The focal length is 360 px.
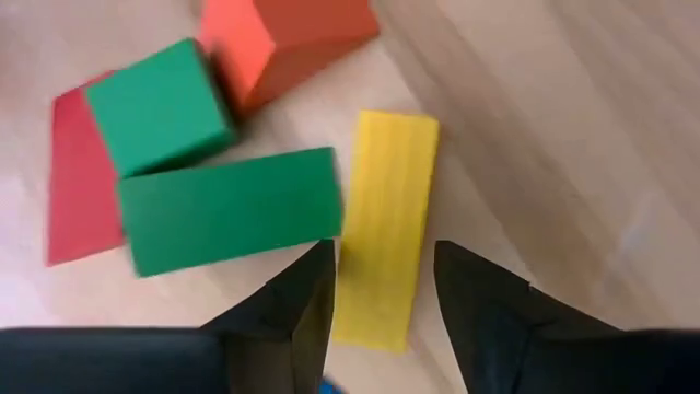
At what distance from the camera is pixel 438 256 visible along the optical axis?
10.2 cm

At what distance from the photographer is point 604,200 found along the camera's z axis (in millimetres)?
107

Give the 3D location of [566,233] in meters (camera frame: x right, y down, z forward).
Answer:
(0.066, 0.010, 0.109)

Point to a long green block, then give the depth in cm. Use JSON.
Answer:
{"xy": [229, 208], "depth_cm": 10.8}

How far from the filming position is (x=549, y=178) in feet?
0.357

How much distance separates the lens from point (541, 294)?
0.071 metres

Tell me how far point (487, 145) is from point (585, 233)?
4.1 cm

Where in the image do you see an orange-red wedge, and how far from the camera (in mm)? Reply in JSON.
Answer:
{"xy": [283, 44], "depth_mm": 93}

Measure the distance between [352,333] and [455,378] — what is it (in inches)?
1.52

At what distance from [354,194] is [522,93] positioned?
6.0 cm

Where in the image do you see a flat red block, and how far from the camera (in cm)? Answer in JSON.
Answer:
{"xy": [78, 187], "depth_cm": 10.8}

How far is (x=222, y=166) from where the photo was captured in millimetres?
108

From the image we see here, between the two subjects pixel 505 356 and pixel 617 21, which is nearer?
pixel 505 356

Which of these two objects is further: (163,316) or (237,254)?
(163,316)

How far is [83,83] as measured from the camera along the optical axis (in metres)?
0.128

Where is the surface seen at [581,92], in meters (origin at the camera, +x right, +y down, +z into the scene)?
(0.069, -0.032, 0.105)

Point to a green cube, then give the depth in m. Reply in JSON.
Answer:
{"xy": [159, 104], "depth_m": 0.102}

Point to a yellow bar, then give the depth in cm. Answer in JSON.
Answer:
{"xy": [382, 223], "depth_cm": 11.0}

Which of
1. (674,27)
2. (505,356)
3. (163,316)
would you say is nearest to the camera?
(505,356)

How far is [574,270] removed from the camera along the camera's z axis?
11.0cm

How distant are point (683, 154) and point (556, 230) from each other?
41 mm

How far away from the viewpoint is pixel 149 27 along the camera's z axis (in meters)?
0.123
